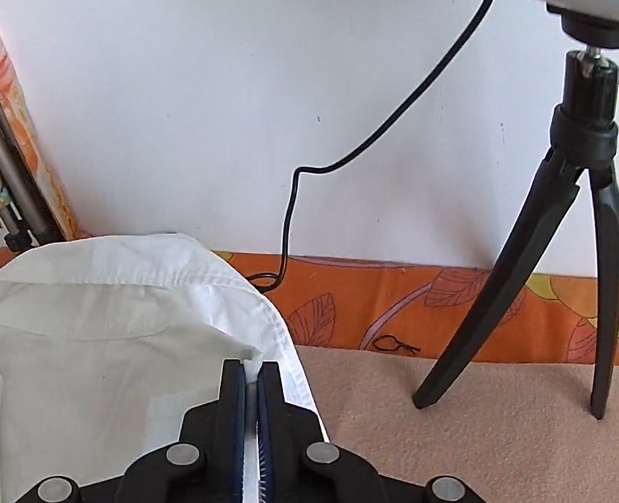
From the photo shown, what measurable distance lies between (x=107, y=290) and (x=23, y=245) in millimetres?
269

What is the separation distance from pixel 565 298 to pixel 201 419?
0.973 feet

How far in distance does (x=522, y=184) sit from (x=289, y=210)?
17.7cm

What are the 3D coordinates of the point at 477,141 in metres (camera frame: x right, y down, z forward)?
(0.111, -0.071, 0.245)

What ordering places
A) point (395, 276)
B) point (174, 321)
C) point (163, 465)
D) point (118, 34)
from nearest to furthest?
point (163, 465) → point (174, 321) → point (118, 34) → point (395, 276)

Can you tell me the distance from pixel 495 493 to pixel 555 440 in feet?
0.171

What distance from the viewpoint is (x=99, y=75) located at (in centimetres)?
26.6

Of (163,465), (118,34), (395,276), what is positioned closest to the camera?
(163,465)

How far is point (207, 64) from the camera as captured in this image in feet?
0.817

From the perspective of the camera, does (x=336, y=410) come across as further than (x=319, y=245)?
No

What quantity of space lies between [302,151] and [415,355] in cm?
16.1

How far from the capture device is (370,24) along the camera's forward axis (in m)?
0.210

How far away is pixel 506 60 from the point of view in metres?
0.202

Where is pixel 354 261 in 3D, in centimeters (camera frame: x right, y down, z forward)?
(3.8, 0.8, 34.3)

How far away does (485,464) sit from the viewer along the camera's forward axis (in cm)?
19.9

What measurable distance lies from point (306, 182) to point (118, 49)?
174 mm

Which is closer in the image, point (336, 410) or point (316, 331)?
point (336, 410)

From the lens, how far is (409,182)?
0.281 metres

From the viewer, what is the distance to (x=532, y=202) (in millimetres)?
162

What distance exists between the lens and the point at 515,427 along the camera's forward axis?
21.1cm

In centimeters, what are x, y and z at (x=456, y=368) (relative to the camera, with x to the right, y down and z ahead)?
(8.5, 6.4, 21.3)

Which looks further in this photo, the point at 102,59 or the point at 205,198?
the point at 205,198

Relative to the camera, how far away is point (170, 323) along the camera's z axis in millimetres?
165
